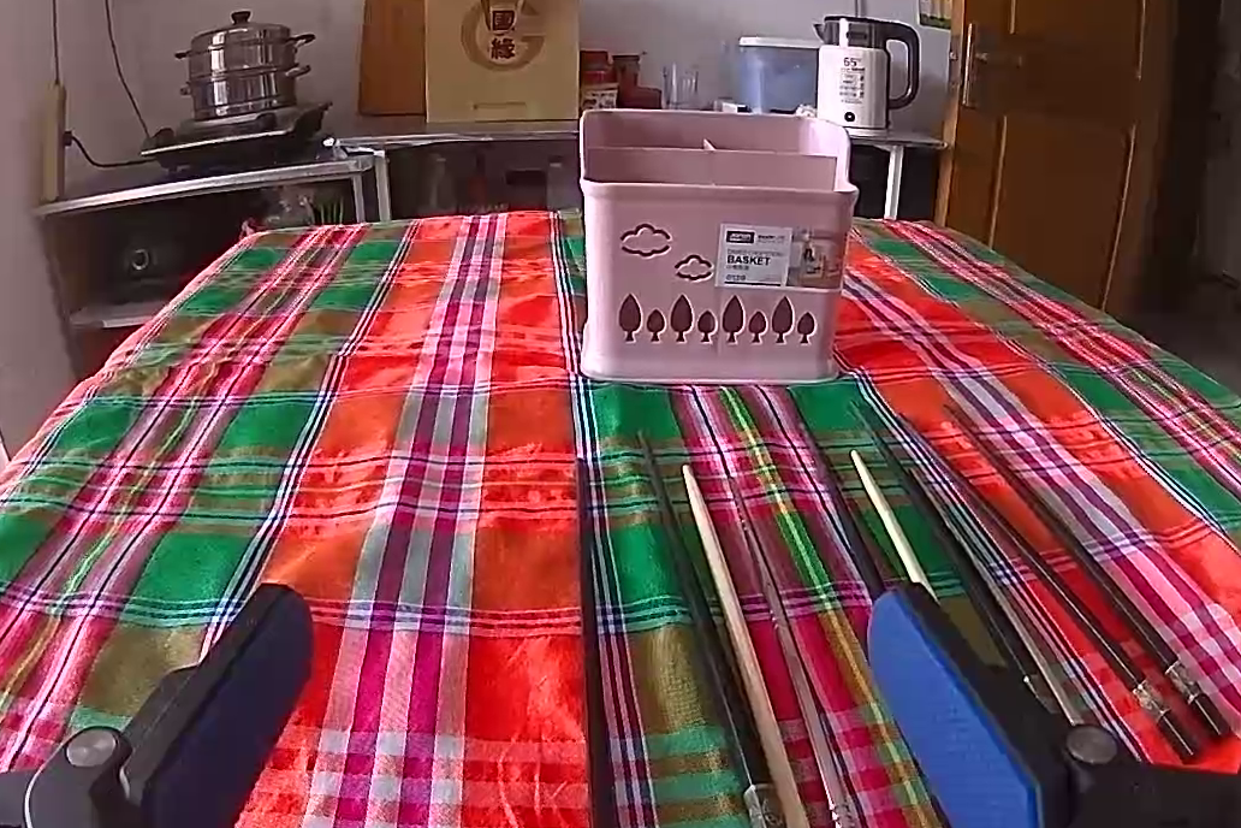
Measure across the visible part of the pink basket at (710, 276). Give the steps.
Actual span ≈ 13.5 cm
Edges: (588, 246), (843, 246)
Span in the image = 843 - 588 = 255 px
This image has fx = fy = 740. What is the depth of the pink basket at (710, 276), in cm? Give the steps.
Depth = focal length · actual span / span in the image = 740 · 13.5 / 255 = 39.2 cm
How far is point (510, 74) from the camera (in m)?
1.377
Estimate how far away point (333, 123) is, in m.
1.597
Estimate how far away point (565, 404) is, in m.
0.374
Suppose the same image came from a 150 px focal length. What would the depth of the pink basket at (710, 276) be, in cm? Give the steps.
Depth = focal length · actual span / span in the image = 150 · 13.5 / 255 = 7.9 cm
